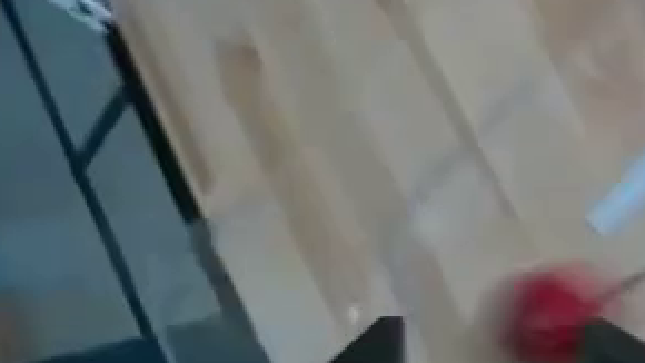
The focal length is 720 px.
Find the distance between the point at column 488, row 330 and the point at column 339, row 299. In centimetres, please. 8.8
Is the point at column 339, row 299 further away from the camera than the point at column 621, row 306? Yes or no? yes
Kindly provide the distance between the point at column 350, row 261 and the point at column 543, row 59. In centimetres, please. 13.8
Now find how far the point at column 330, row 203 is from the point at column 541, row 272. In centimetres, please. 11.7
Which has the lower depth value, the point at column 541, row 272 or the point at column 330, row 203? point at column 541, row 272
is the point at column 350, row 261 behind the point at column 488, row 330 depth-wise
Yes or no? yes
